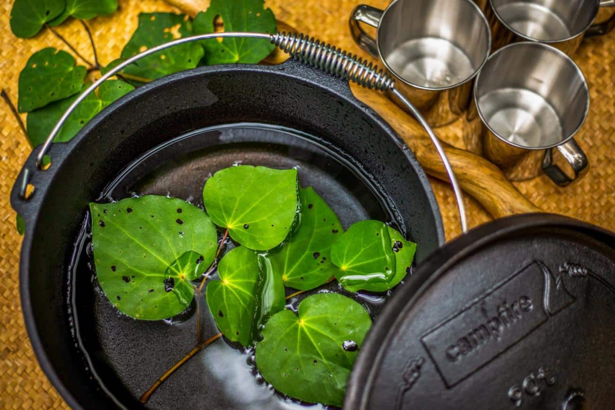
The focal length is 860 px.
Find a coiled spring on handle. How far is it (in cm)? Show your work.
Location: (332, 60)
Endpoints: (272, 36), (393, 85)
Span in the image = sqrt((393 - 272)^2 + (85 - 36)^2) = 131 px
Physical span: about 8.4 cm
Depth = focal length * physical span / span in the image = 860 * 8.4 / 131 = 55.1 cm
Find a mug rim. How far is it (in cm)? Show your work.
Location: (568, 61)
Endpoints: (475, 104), (588, 86)
Span in the image = sqrt((588 - 475)^2 + (104 - 86)^2) = 114 px
Physical span: about 8.9 cm
Depth = focal length * physical span / span in the image = 860 * 8.9 / 114 = 67.1 cm
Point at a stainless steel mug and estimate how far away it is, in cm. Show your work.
Location: (532, 110)
Endpoints: (518, 43), (557, 184)
Span in the image = sqrt((557 - 518)^2 + (184 - 43)^2) = 146 px
Physical span: about 11.8 cm
Depth = focal length * physical span / span in the image = 860 * 11.8 / 146 = 69.5 cm
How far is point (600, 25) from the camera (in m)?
0.695
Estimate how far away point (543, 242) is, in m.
0.494
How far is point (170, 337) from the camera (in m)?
0.611
